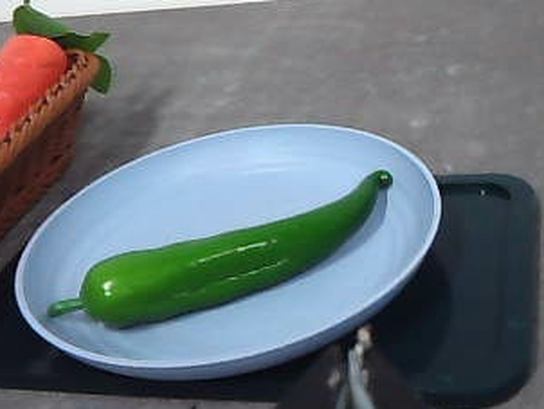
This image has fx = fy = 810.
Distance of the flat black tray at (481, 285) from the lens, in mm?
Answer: 354 mm
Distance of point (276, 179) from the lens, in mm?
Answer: 453 mm
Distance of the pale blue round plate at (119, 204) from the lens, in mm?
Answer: 445 mm
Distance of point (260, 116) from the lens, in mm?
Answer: 560 mm
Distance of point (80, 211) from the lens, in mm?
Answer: 430 mm
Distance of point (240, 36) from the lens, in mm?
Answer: 701 mm
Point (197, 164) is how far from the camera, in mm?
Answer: 466 mm
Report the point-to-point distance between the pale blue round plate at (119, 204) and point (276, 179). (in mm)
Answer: 85 mm
